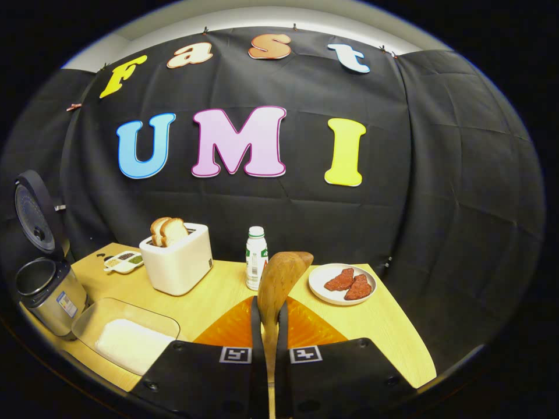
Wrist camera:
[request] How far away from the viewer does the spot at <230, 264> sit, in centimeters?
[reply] 62.6 centimeters.
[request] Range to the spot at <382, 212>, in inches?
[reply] 30.6 inches.
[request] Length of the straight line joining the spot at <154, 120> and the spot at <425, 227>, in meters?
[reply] 1.322 meters.
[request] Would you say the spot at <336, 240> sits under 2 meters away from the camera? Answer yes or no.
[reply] Yes.
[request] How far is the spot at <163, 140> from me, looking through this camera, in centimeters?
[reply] 60.2 centimeters.
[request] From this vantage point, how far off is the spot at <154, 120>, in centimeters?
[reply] 57.0 centimeters.
